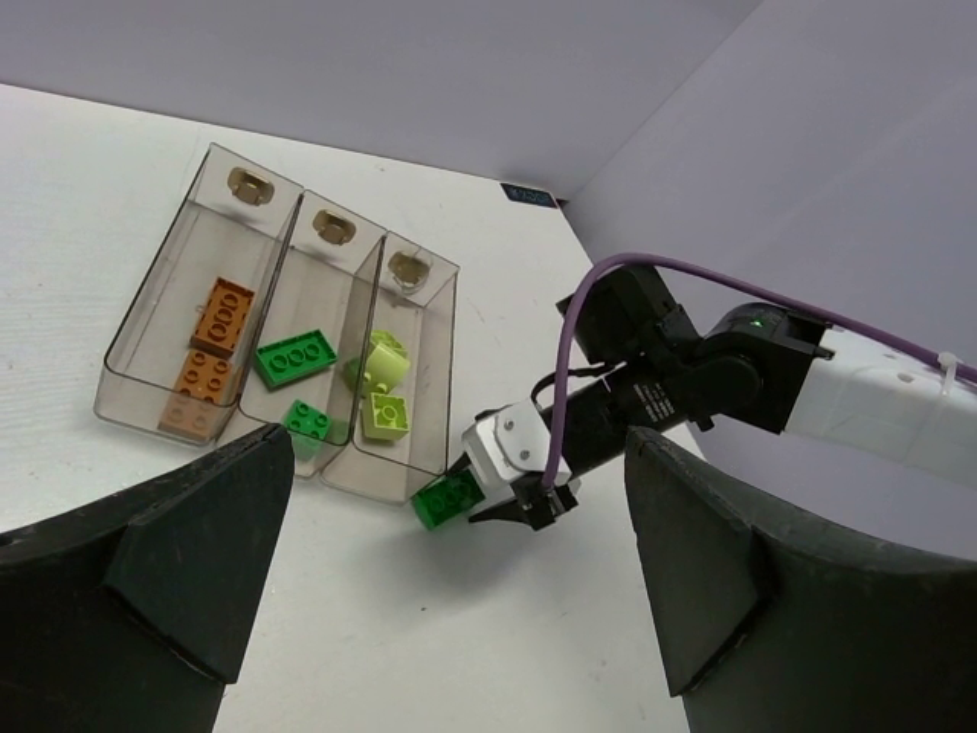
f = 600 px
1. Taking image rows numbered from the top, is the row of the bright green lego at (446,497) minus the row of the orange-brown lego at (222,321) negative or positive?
Positive.
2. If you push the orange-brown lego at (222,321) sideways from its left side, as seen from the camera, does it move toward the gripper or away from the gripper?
Toward the gripper.
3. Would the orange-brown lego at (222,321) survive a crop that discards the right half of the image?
Yes.
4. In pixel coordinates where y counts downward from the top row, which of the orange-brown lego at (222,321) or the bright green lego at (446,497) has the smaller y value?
The orange-brown lego.
